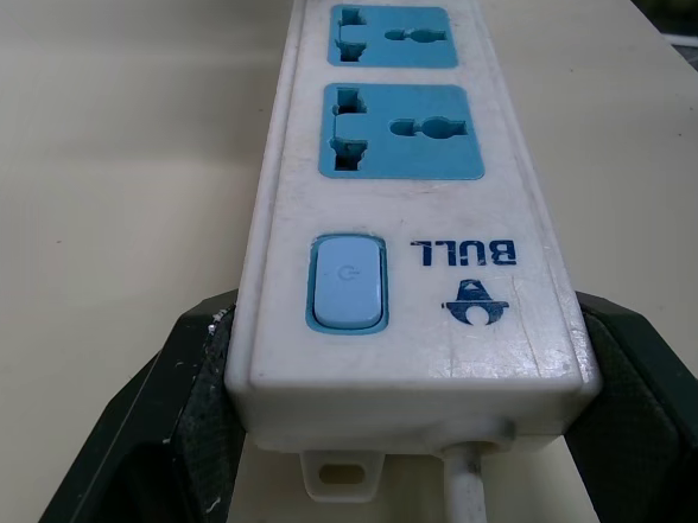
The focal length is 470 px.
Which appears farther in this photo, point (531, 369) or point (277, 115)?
point (277, 115)

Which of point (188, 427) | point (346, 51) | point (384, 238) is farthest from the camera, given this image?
point (346, 51)

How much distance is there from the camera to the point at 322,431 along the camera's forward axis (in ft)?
0.247

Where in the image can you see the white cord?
(469, 509)

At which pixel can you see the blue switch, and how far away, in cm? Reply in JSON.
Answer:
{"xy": [347, 282], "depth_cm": 7.7}

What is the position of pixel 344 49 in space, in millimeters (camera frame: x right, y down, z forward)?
(-1, -58, 127)

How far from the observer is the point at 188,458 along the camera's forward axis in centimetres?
6.0

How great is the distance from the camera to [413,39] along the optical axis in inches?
5.26

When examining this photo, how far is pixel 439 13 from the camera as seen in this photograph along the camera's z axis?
0.447 feet

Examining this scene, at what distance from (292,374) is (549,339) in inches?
1.55

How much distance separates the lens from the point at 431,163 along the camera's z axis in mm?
95

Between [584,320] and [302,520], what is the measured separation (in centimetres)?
6.1

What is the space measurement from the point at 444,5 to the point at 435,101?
0.051 m

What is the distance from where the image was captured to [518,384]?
68 mm

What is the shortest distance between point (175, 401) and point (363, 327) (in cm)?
2.9

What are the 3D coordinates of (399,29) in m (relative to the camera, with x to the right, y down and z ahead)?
(0.014, -0.065, 0.130)

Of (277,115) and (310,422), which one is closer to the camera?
(310,422)

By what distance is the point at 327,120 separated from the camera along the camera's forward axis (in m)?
0.105

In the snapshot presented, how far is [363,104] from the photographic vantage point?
108 mm
